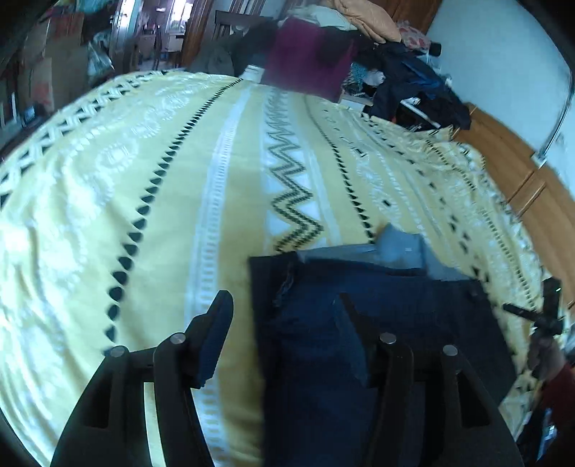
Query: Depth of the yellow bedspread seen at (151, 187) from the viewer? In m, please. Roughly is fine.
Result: 0.28 metres or so.
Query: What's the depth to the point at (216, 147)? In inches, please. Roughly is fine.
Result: Somewhere near 15 inches.
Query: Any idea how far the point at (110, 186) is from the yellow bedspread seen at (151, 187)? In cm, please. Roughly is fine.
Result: Estimated: 7 centimetres.
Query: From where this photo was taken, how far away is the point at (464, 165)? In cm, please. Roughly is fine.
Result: I'd say 82 centimetres.
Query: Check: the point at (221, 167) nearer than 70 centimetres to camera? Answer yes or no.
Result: yes
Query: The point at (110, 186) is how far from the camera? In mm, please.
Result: Around 250 millimetres.
